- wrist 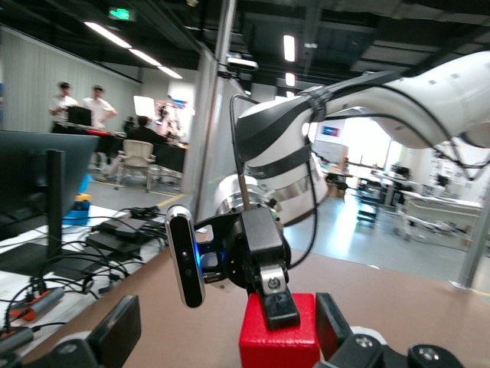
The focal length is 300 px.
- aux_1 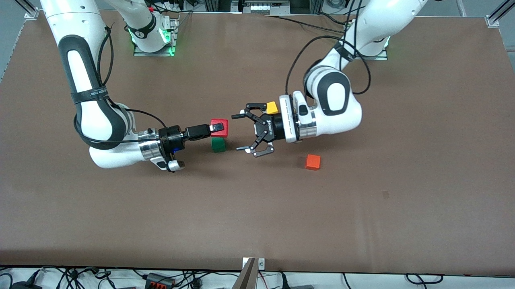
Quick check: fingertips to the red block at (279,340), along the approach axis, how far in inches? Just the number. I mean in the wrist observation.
1.4
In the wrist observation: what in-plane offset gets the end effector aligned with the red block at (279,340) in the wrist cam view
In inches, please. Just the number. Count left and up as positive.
(-1.3, -1.8)
